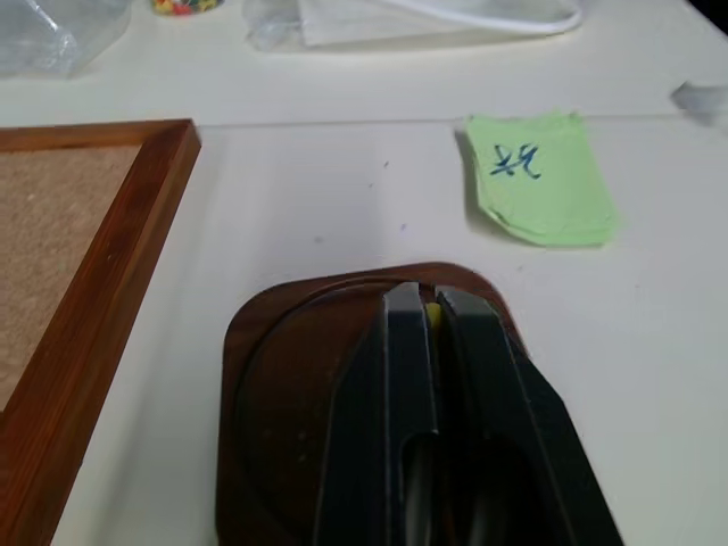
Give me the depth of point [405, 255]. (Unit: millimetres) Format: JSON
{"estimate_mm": 175}
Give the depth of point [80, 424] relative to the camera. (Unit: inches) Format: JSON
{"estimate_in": 5.2}
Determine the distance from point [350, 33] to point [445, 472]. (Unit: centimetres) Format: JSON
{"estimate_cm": 29.2}
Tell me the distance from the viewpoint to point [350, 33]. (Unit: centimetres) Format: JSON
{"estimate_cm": 29.1}
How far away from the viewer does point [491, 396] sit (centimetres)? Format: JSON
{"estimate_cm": 6.2}
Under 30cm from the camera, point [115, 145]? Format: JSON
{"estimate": true}
